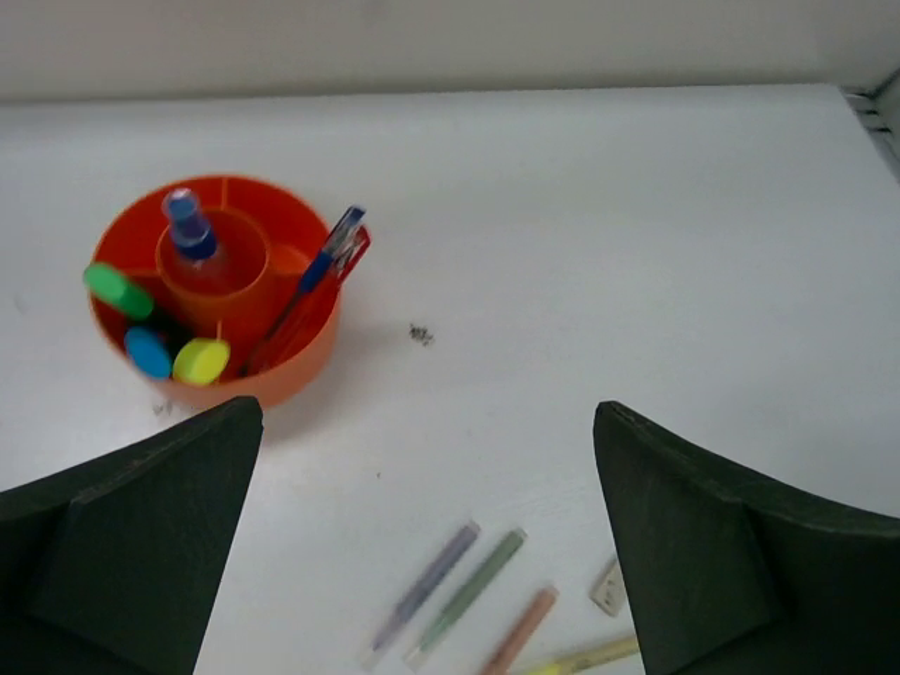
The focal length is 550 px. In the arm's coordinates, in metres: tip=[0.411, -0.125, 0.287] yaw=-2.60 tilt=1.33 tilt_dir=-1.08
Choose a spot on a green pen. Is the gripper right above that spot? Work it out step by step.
Green pen: pixel (467, 594)
Going straight down, the gripper lands at: (356, 528)
Gap right in the image: about 0.078 m
Gap up in the image: about -0.042 m
Image right, in the arm's axes = (cos(yaw), sin(yaw)) = (cos(-2.60), sin(-2.60)) = (-0.857, -0.516)
Image up, in the arm's axes = (-sin(yaw), cos(yaw)) = (0.516, -0.857)
Move = gap right * image right + gap up * image up = 0.078 * (-0.857, -0.516) + (-0.042) * (0.516, -0.857) = (-0.089, -0.004) m
Goal = tip + move = (0.411, -0.125) + (-0.089, -0.004) = (0.322, -0.129) m
Length of the move = sqrt((-0.089)^2 + (-0.004)^2) = 0.089 m
Lined up (within 0.02 m)? 0.089 >= 0.02, so no
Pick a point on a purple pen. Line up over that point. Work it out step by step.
Purple pen: pixel (436, 573)
Going straight down, the gripper lands at: (356, 528)
Gap right in the image: about 0.057 m
Gap up in the image: about -0.030 m
Image right, in the arm's axes = (cos(yaw), sin(yaw)) = (cos(-2.60), sin(-2.60)) = (-0.857, -0.516)
Image up, in the arm's axes = (-sin(yaw), cos(yaw)) = (0.516, -0.857)
Move = gap right * image right + gap up * image up = 0.057 * (-0.857, -0.516) + (-0.030) * (0.516, -0.857) = (-0.064, -0.004) m
Goal = tip + move = (0.411, -0.125) + (-0.064, -0.004) = (0.347, -0.129) m
Length of the move = sqrt((-0.064)^2 + (-0.004)^2) = 0.064 m
Already lined up (within 0.02 m)? 0.064 >= 0.02, so no
